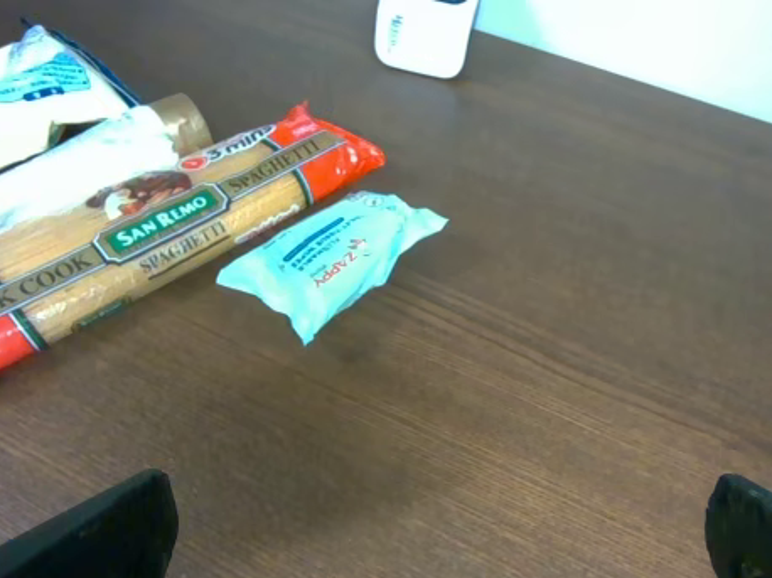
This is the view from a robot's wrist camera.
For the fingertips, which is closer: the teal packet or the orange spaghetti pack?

The teal packet

